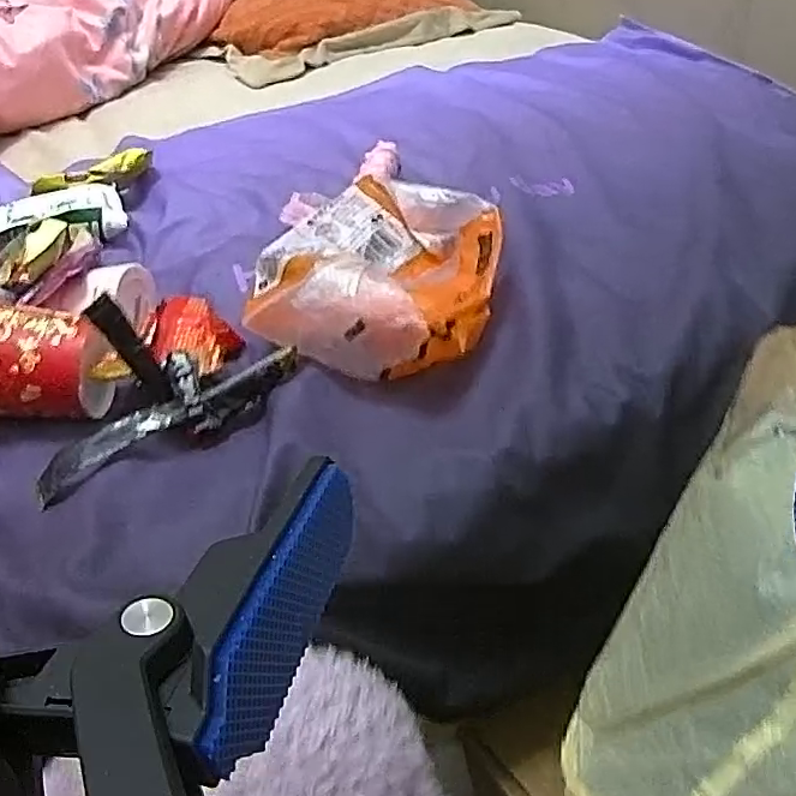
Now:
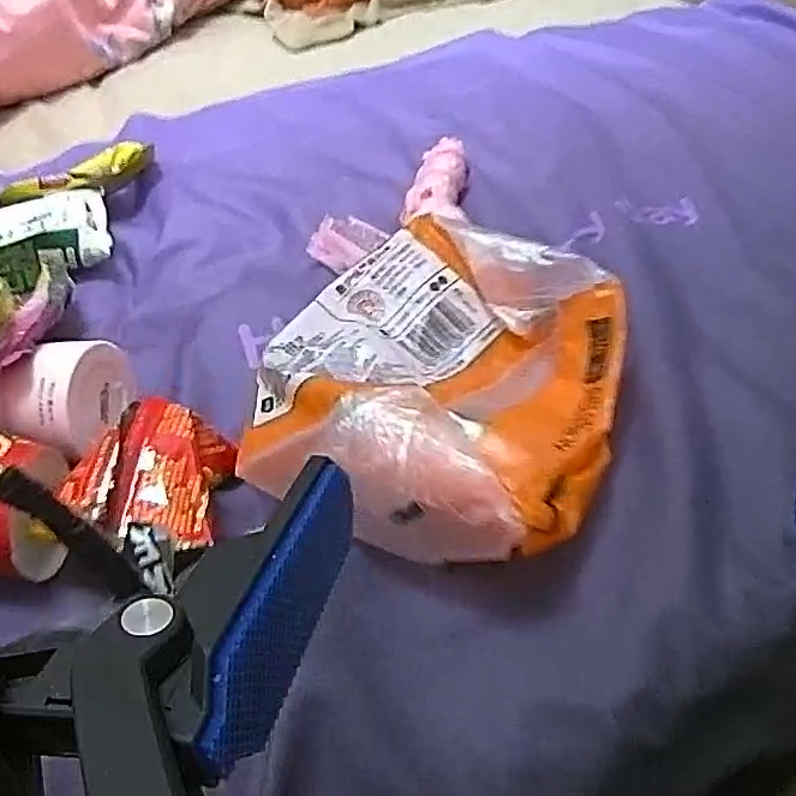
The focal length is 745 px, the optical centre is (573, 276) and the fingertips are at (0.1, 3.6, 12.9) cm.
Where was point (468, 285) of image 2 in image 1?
[397, 220]
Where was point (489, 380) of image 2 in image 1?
[411, 275]
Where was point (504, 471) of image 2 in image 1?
[416, 300]
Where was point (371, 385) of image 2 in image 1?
[332, 258]
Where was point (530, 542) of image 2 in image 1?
[432, 343]
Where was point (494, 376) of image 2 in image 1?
[414, 274]
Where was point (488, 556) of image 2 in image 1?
[407, 358]
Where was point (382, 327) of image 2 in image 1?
[339, 244]
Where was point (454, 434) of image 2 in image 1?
[385, 281]
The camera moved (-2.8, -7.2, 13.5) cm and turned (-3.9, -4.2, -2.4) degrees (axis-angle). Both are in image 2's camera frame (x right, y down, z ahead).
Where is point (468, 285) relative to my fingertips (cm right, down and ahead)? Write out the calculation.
In image 1: (397, 220)
Lens distortion: small
Without the rotation = (397, 220) rotated by (3.9, 4.2, 2.4) degrees = (456, 164)
Disparity in y = 164 − 285 = -121 px
Pixels from centre = 164 − 276 = -112 px
Depth = (focal length × move down − pixels from centre × move ahead) ÷ disparity = (745 × (-7.2) − (-112) × 13.5) ÷ (-121) = (-5364 − (-1512)) ÷ (-121) = -3852 ÷ (-121) = 31.8 cm
Right of the camera = (x − centre x) × depth ÷ focal length = (468 − 573) × 31.8 ÷ 745 = -4.5 cm
Down from the camera = (y − centre y) × depth ÷ focal length = (285 − 276) × 31.8 ÷ 745 = 0.4 cm
Offset = (right, down, depth) − fingertips = (-4.5, 0.4, 31.8) − (0.1, 3.6, 12.9) = (-4.6, -3.2, 18.9) cm
Between the fingers? no
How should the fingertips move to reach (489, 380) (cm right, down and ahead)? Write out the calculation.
In image 1: (411, 275)
Lens distortion: small
Without the rotation = (411, 275) rotated by (3.9, 4.2, 2.4) degrees = (468, 219)
Disparity in y = 219 − 380 = -161 px
Pixels from centre = 219 − 276 = -57 px
Depth = (focal length × move down − pixels from centre × move ahead) ÷ disparity = (745 × (-7.2) − (-57) × 13.5) ÷ (-161) = (-5364 − (-769.5)) ÷ (-161) = -4594.5 ÷ (-161) = 28.5 cm
Right of the camera = (x − centre x) × depth ÷ focal length = (489 − 573) × 28.5 ÷ 745 = -3.2 cm
Down from the camera = (y − centre y) × depth ÷ focal length = (380 − 276) × 28.5 ÷ 745 = 4.0 cm
Offset = (right, down, depth) − fingertips = (-3.2, 4.0, 28.5) − (0.1, 3.6, 12.9) = (-3.3, 0.4, 15.6) cm
Between the fingers? no
